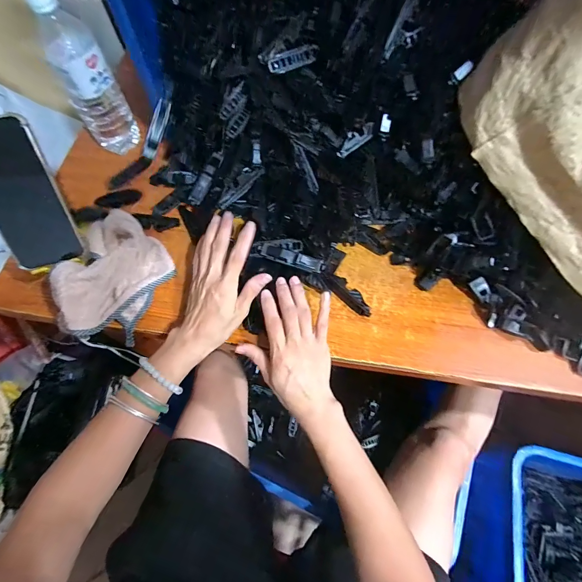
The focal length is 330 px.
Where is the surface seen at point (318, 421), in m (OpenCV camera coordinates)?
(0.029, 0.141, 0.356)

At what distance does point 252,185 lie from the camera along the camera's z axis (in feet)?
1.478

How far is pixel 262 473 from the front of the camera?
0.816 metres

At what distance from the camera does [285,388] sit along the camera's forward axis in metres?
0.355

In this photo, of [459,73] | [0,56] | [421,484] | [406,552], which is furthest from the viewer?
[0,56]

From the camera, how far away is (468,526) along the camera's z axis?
0.733 meters

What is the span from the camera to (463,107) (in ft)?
1.253

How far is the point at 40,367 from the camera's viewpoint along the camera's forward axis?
2.099 feet

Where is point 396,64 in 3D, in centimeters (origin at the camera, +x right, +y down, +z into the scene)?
(12.8, -28.0, 40.8)

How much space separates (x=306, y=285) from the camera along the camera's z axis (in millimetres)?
427

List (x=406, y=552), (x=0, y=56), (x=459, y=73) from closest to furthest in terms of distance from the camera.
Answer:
(x=406, y=552), (x=459, y=73), (x=0, y=56)

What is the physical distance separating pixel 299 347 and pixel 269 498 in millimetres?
309

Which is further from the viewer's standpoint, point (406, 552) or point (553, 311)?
point (553, 311)

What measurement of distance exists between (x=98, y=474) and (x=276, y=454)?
23.38 inches

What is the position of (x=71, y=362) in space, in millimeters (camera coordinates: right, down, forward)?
(-465, 151, 663)

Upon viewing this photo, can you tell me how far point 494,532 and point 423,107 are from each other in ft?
2.639

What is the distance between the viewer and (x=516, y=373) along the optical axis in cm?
38.9

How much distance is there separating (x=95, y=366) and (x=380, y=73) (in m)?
0.711

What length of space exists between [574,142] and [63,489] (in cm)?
56.1

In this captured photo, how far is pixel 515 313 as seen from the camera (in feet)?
1.323

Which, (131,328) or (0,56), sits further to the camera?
(0,56)

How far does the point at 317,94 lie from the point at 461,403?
55.3 cm

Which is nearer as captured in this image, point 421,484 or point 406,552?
point 406,552
